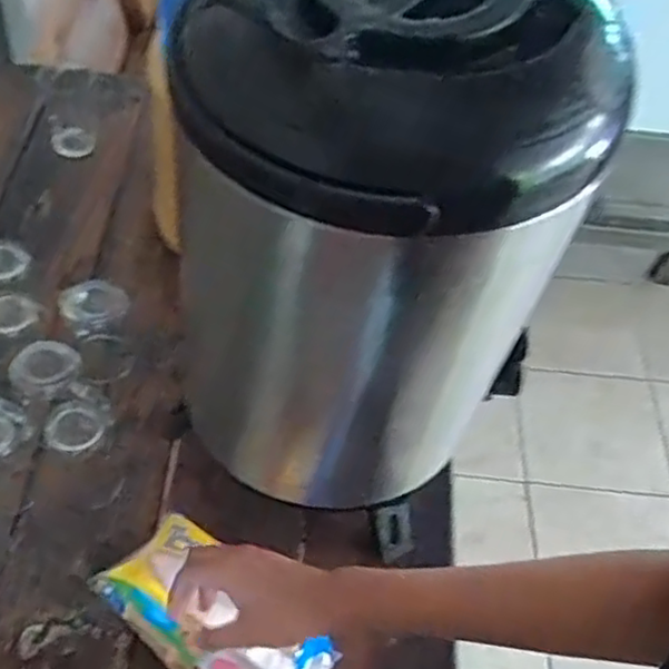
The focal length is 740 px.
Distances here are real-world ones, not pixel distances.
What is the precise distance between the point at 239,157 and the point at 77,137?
25.55 inches

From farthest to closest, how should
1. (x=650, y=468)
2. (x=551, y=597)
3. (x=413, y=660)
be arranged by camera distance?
(x=650, y=468) → (x=413, y=660) → (x=551, y=597)

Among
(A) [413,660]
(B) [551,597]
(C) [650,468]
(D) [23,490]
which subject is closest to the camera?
(B) [551,597]

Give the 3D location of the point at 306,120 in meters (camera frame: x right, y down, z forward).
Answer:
(-0.016, -0.097, 0.369)

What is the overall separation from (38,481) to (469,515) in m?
1.025

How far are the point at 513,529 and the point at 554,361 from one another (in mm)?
456

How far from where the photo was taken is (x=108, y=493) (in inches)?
26.35

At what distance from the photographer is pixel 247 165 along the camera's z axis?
0.378 metres

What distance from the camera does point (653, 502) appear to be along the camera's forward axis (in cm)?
155.1

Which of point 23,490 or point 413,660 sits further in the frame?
point 23,490

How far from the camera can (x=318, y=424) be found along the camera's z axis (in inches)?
21.97

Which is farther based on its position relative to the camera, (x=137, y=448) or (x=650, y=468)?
(x=650, y=468)

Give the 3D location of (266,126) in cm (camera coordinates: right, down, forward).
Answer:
(-3.5, -9.7, 37.3)

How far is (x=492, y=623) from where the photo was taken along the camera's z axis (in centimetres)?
47.0

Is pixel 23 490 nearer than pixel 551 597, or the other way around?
pixel 551 597

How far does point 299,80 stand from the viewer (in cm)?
37.1

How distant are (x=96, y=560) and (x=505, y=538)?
3.434ft

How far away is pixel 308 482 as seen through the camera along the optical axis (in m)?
0.585

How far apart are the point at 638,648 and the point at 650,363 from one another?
152.6 centimetres

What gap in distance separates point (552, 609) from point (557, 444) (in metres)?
1.277

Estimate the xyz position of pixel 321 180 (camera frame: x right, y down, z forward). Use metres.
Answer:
(-0.009, -0.070, 0.371)

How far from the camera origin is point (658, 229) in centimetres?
187.6

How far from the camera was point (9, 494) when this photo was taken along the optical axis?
63.5cm
